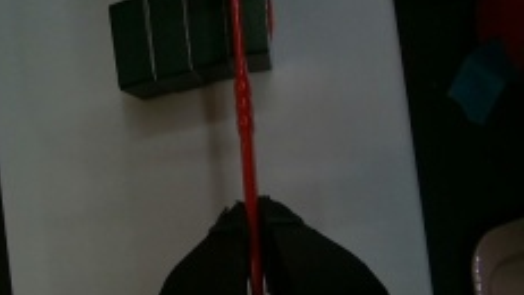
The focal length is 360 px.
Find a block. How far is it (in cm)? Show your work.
Location: (132, 41)
Endpoints: (115, 52), (150, 45)
Apparent size = √((150 - 115)² + (52 - 45)²) = 36 px
True size ≈ 1.9 cm
Depth = focal length · true size / apparent size = 360 · 1.9 / 36 = 19.0 cm
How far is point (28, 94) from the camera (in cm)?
22.8
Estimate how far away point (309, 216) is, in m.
0.202
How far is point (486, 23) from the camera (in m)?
0.180
